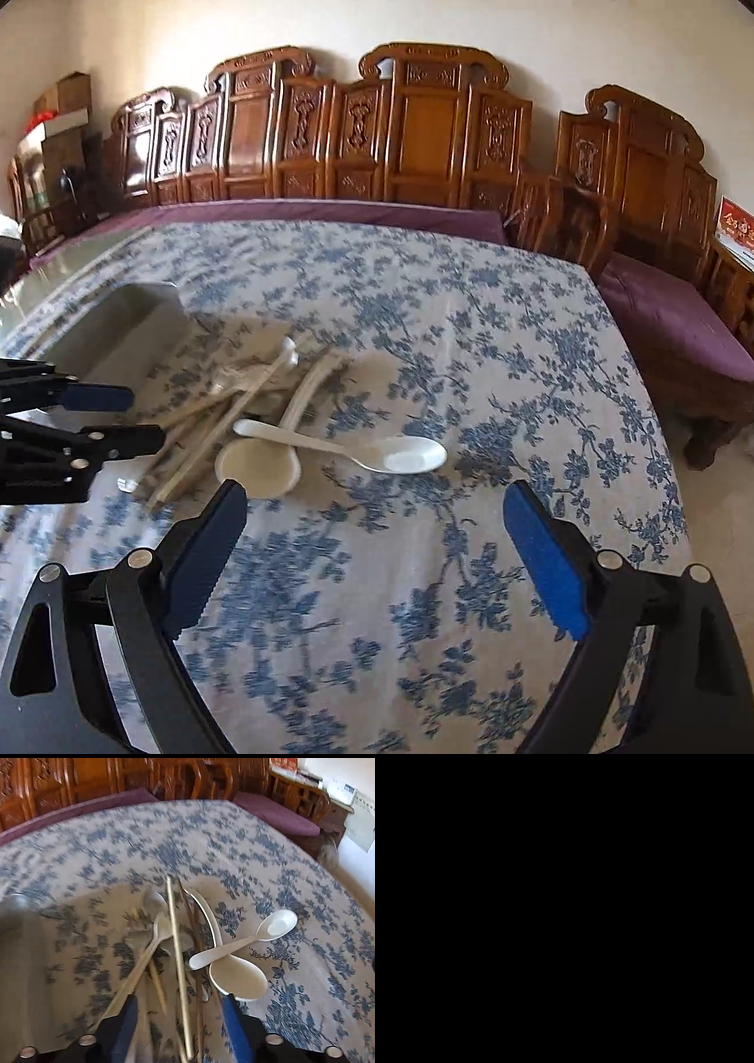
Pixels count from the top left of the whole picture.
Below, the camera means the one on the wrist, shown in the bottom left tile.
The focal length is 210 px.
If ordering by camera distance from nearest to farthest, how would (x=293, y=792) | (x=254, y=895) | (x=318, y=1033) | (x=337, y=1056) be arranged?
(x=337, y=1056), (x=318, y=1033), (x=254, y=895), (x=293, y=792)

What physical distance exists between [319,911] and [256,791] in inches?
53.31

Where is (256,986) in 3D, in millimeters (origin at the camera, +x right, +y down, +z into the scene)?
(62, 66, 175)

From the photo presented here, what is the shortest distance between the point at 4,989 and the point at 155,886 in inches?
9.24

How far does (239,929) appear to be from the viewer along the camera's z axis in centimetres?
24.8

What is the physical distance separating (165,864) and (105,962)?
18.7 centimetres

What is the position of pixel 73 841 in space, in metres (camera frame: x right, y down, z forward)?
(-0.232, -0.153, 0.380)

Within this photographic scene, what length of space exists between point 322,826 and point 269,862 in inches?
45.31

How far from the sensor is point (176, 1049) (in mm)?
148

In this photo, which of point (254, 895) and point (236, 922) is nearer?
point (236, 922)

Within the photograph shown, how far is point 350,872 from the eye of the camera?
4.446 feet

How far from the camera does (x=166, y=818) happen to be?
1.541 ft

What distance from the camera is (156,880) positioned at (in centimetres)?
29.6

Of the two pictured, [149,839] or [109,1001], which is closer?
[109,1001]

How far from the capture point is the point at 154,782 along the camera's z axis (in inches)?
39.35

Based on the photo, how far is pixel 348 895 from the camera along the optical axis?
353 millimetres

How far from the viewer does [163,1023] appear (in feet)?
0.54
